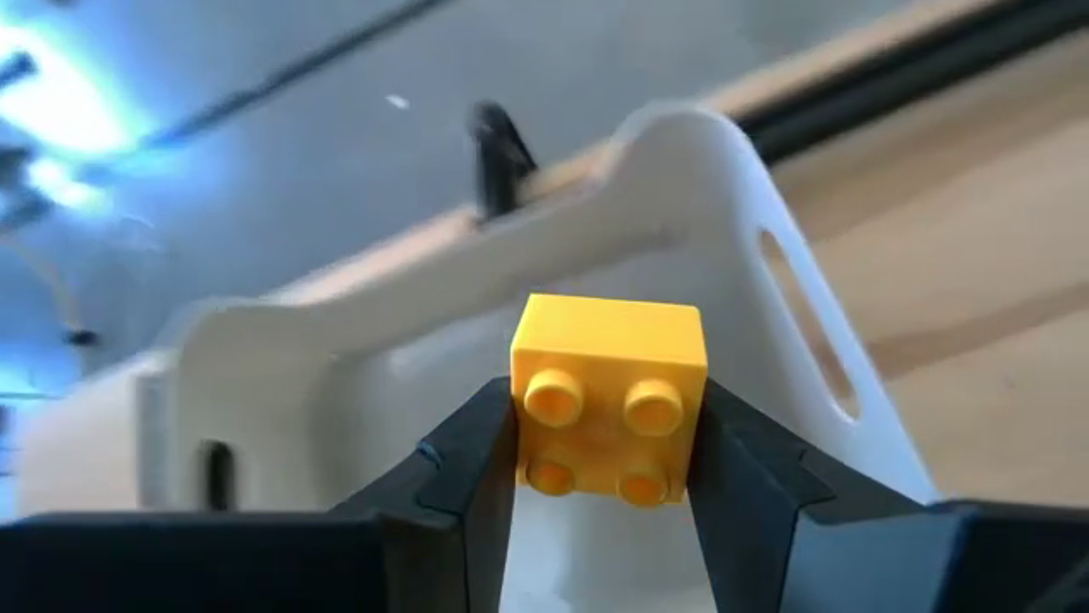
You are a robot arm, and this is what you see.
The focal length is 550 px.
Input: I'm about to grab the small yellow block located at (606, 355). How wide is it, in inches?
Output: 1.2
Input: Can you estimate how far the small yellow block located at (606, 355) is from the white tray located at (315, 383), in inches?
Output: 7.5
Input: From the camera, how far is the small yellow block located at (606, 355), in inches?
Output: 3.5
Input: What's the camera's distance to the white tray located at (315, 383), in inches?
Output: 9.5
